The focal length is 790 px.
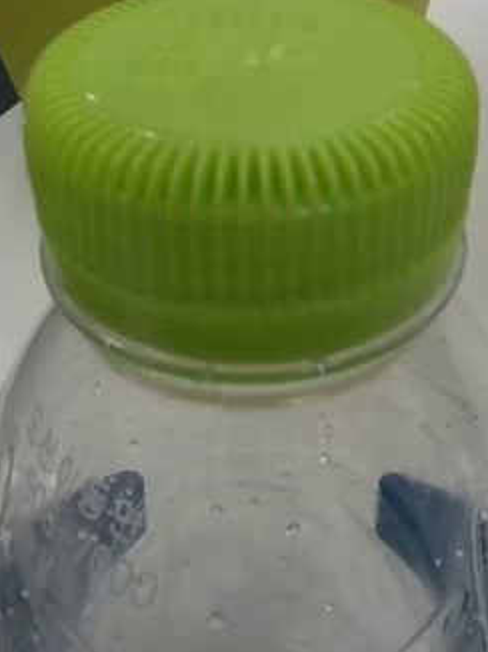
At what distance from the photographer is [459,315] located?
0.28 metres

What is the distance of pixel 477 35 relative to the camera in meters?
0.38

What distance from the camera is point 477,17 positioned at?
38.7 cm

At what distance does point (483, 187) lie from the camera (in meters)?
0.32

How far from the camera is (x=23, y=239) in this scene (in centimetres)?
31.7

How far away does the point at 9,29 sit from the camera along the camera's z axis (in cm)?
25.3
